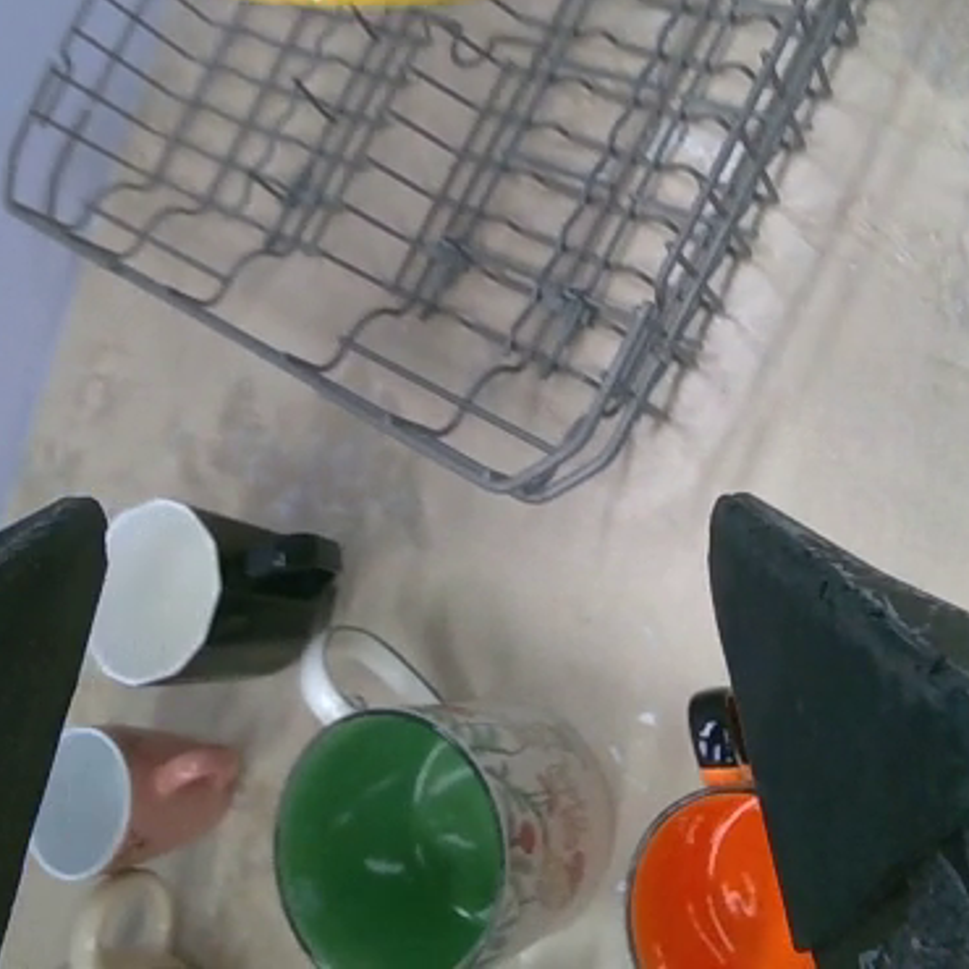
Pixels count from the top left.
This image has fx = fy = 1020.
Quick one: depth of the pink cup?
47.0 cm.

how far r the fingers from the orange mug at [705, 910]
29.5 cm.

How far do I need to slide sideways to line up with the pink cup?
Left: 14.5 cm.

